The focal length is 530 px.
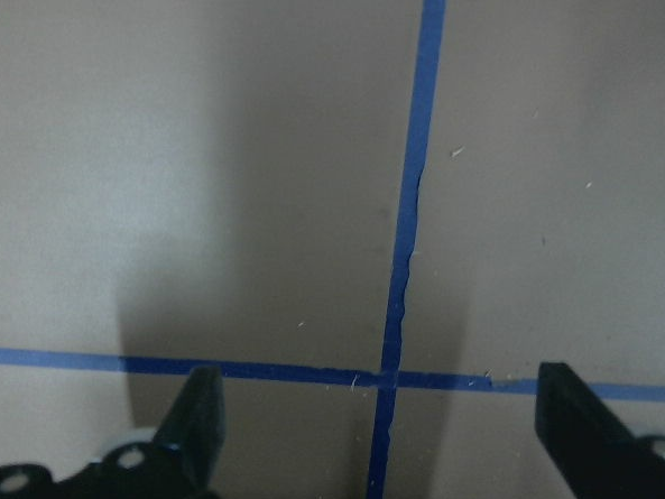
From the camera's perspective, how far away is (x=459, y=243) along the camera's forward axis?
25.6cm

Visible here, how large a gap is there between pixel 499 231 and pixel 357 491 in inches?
6.71

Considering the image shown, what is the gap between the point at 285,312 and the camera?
269 millimetres

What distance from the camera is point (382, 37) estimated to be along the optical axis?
0.227 metres

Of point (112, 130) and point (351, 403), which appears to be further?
point (351, 403)

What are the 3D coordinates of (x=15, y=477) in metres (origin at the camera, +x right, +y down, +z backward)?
(-0.056, 0.040, -0.094)

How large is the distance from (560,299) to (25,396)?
0.943 ft

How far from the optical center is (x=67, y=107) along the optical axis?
9.38 inches

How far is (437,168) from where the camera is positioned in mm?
244

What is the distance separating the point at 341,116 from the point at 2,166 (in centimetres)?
16.0

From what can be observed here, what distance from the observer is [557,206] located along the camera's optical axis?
24.9 cm

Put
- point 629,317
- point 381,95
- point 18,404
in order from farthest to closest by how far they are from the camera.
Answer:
1. point 18,404
2. point 629,317
3. point 381,95

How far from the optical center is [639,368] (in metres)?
0.276

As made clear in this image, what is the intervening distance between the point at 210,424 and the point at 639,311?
231 millimetres

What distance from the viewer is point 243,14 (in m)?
0.225

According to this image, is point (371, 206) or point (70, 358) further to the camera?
point (70, 358)

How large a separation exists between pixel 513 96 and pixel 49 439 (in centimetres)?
30.2

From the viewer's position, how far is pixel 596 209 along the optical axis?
0.818 ft

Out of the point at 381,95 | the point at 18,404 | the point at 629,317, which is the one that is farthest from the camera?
the point at 18,404

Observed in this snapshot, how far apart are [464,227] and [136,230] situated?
159mm

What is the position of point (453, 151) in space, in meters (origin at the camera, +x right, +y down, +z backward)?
(0.056, -0.045, -0.241)

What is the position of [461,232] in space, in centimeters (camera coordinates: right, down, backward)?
(6.3, -0.8, -25.4)
